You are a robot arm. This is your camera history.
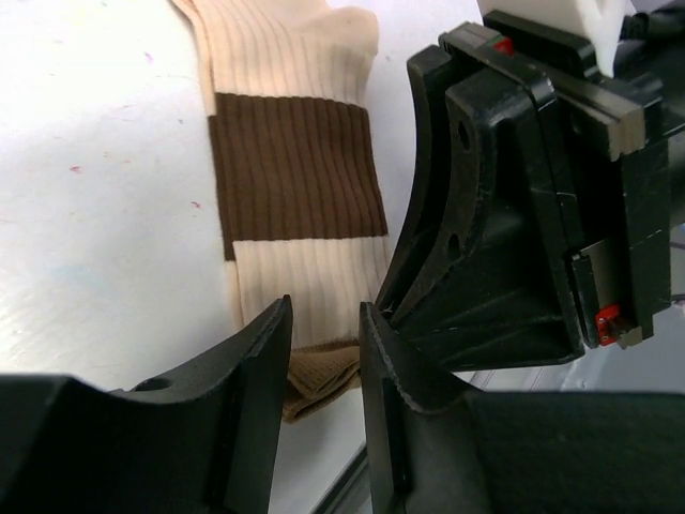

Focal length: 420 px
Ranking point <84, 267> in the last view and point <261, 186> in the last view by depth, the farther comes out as point <261, 186> in the last view.
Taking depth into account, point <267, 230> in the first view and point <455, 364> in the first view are 94mm apart.
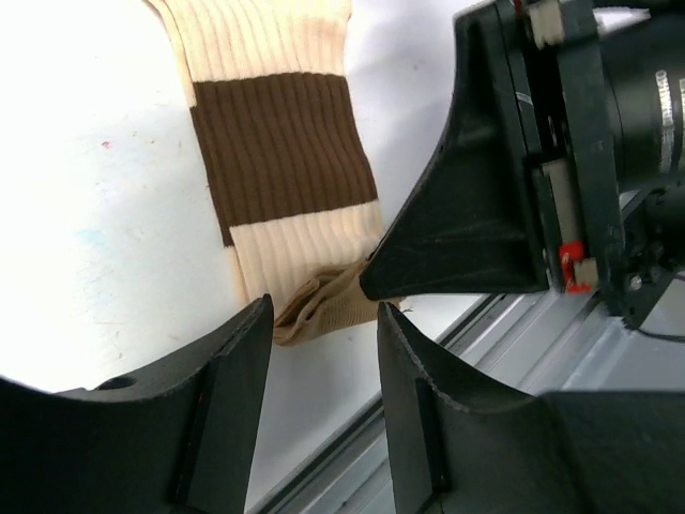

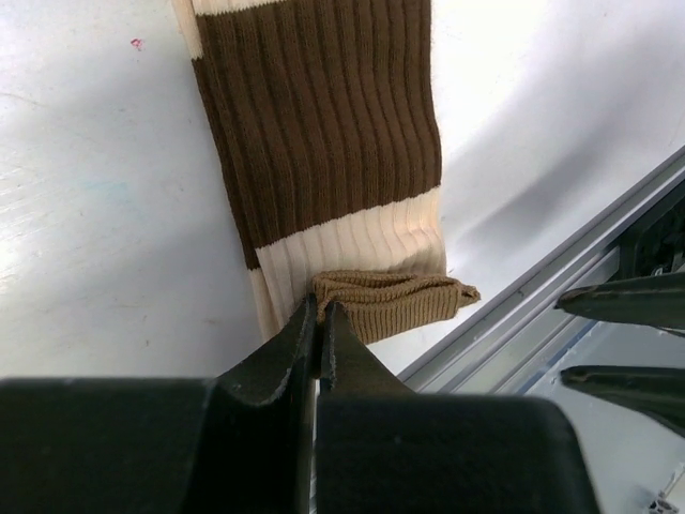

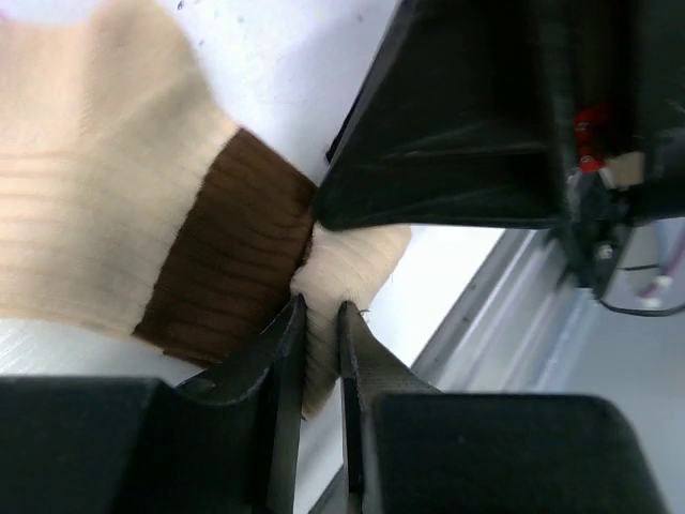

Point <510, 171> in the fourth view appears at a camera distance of 117mm.
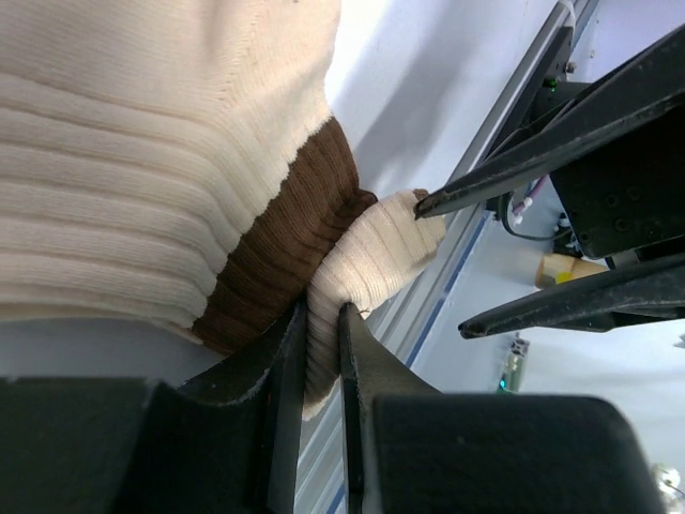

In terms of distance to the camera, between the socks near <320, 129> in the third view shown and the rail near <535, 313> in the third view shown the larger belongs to the rail.
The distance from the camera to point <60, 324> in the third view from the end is 113mm.
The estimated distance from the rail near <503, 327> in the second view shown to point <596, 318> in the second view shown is 93mm.
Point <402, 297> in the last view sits 241mm from the camera.
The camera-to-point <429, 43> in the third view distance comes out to 141mm.
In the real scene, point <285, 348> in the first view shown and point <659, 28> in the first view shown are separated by 135mm, point to point.
